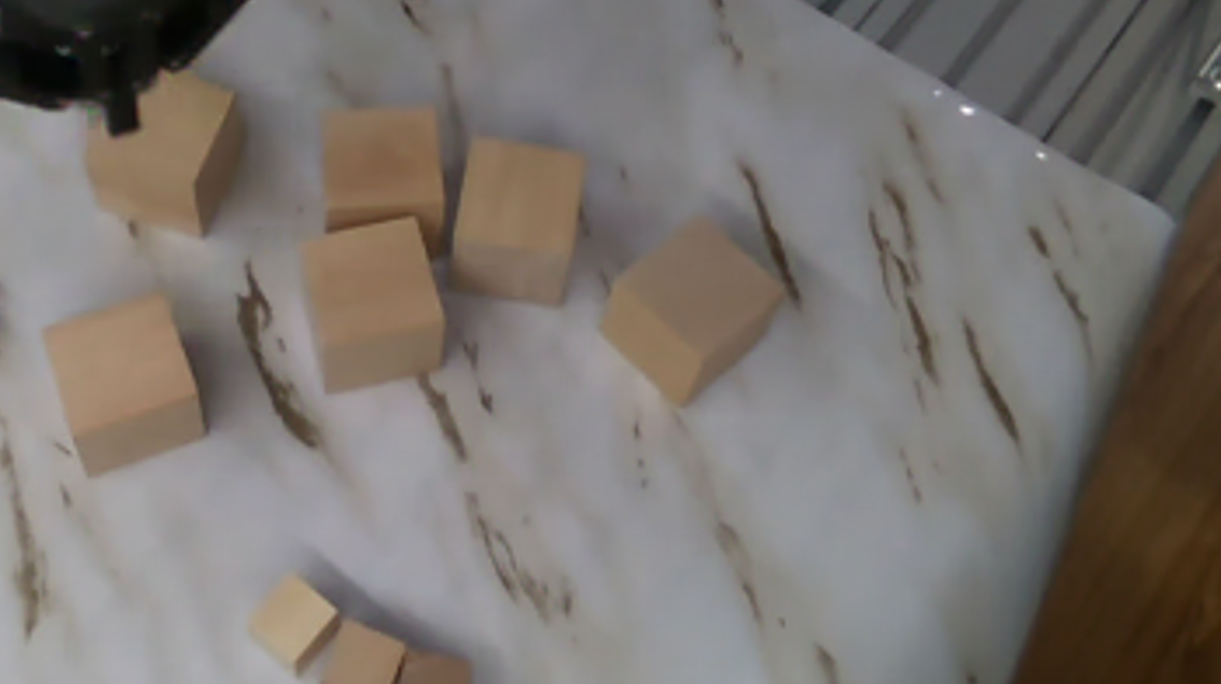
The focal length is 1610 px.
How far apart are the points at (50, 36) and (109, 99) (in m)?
0.061
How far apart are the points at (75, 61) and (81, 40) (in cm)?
1.7
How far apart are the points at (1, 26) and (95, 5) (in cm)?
5.3
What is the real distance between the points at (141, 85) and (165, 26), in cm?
2.7
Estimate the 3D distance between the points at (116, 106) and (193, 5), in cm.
6.4
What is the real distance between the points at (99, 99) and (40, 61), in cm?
2.9
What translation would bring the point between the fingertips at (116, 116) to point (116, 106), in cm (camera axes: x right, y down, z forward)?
0.4, -0.3, -2.4
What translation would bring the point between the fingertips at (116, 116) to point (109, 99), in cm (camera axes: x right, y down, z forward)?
0.3, -0.6, -3.6
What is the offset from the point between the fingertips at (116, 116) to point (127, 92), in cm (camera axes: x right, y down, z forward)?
1.0, -0.9, -3.5
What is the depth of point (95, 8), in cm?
57.2
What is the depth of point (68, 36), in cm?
61.0
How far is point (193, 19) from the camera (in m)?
0.653
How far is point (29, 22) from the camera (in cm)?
60.7
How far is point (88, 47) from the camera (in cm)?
62.6
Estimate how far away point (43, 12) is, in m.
0.575
